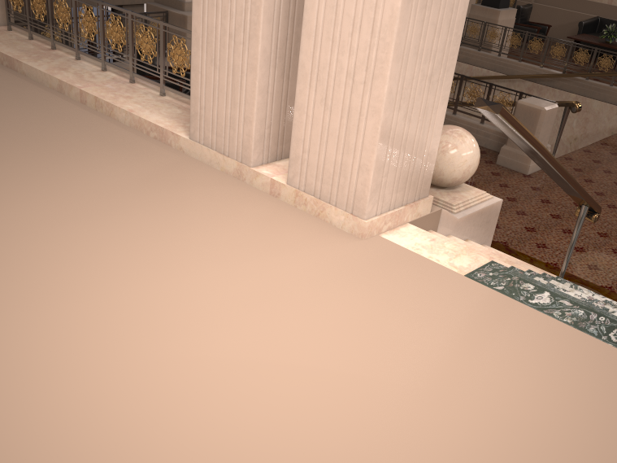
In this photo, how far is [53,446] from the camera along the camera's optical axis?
8.69 feet

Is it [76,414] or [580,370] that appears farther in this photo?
[580,370]

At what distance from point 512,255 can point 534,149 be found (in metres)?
2.66

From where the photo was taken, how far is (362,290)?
13.1 ft

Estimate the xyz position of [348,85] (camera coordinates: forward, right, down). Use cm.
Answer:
(438, 23, -86)

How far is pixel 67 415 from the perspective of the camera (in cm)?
281

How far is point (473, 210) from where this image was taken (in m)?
5.62

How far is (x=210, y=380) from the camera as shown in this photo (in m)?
3.12

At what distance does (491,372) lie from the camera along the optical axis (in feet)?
11.2

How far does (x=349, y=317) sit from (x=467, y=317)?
659 millimetres

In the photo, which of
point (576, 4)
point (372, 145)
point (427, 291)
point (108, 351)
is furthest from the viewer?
point (576, 4)

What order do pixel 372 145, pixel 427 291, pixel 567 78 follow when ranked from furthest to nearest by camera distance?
pixel 567 78, pixel 372 145, pixel 427 291

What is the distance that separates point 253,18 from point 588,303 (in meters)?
2.78

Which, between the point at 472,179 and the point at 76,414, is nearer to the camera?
the point at 76,414

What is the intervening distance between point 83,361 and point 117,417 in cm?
42

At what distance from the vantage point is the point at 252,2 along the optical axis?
15.6 ft

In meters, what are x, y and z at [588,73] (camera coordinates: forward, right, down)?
(12.65, 4.76, -2.65)

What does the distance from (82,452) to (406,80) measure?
9.16 ft

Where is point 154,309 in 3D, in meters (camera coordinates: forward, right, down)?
(3.59, -0.78, 0.39)

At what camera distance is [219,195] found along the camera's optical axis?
4968 mm

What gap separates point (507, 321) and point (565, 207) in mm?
4695

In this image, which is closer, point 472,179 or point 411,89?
point 411,89

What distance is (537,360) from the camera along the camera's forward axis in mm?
3542
